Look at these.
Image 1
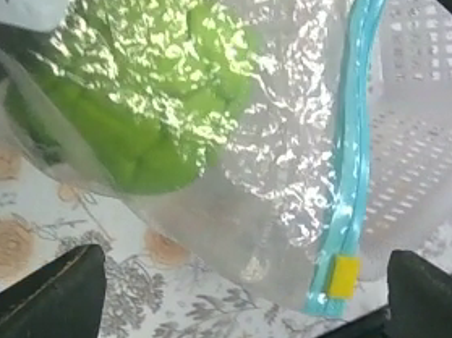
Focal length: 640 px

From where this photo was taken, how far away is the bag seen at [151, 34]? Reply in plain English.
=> About 0.167 m.
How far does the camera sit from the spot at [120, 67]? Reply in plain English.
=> Depth: 0.164 m.
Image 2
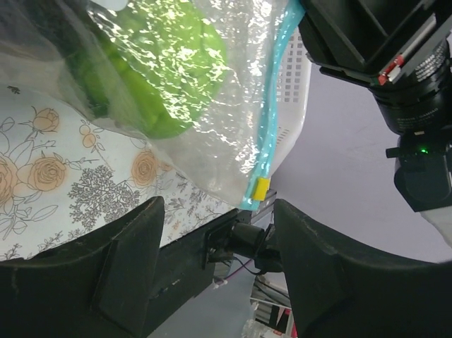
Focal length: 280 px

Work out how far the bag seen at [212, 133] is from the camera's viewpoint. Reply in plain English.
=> Maybe 0.143 m.
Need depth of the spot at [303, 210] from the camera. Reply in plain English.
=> Roughly 0.770 m from the viewpoint.
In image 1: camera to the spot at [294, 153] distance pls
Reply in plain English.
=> About 0.196 m from the camera.
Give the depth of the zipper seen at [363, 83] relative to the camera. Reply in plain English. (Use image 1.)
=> Depth: 0.207 m.
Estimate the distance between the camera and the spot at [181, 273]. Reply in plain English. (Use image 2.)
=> Roughly 0.415 m from the viewpoint.
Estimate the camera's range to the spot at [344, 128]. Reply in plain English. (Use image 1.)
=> I'd estimate 0.204 m.
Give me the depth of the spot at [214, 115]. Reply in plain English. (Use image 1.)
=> It's roughly 0.180 m from the lens.
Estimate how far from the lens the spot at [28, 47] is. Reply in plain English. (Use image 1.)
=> 0.152 m, roughly.
